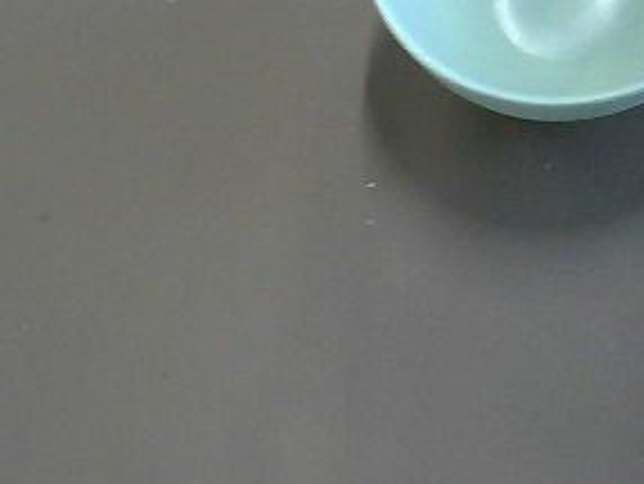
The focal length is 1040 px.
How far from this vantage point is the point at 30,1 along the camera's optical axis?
451 mm

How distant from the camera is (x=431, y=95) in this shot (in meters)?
0.395

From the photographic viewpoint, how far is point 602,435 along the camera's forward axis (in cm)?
34.7

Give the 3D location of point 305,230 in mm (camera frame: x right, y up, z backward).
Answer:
(-6, 4, -393)

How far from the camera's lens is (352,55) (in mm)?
408

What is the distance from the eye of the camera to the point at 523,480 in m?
0.349

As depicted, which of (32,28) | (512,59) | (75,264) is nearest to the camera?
(512,59)

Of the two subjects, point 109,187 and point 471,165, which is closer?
point 471,165

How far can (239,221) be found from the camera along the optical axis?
0.400m

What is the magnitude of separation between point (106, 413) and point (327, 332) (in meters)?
0.091

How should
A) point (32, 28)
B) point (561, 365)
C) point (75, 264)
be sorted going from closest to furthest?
point (561, 365) < point (75, 264) < point (32, 28)

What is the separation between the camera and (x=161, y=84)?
1.393 ft

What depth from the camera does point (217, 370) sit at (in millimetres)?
386

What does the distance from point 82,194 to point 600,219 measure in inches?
7.90

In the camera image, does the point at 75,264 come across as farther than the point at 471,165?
Yes

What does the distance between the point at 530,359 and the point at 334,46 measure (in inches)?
5.65

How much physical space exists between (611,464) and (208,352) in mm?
151

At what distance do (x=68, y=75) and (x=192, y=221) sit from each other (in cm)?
8.7

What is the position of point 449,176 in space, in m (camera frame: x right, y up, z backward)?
(0.047, 0.024, -0.385)

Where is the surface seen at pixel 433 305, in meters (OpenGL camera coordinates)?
(0.040, -0.023, -0.373)

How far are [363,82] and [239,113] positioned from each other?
0.164 feet

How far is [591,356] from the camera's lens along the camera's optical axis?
35.5cm
